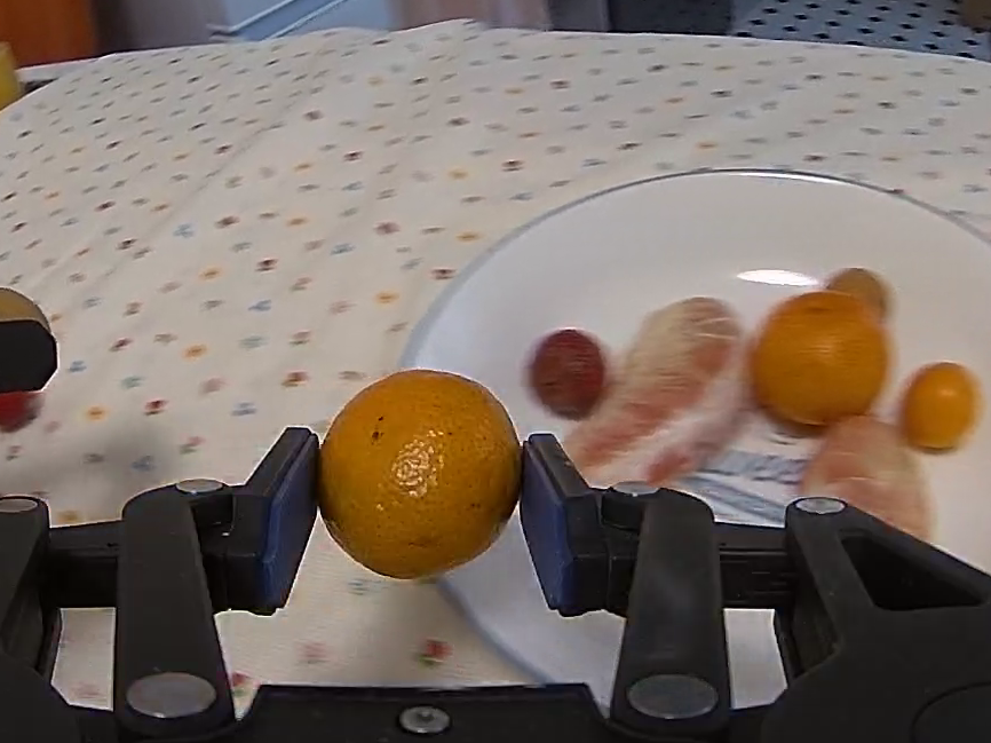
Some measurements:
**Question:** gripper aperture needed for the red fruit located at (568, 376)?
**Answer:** That'd be about 24 millimetres.

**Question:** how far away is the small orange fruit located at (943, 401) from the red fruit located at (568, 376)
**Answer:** I'd say 114 millimetres.

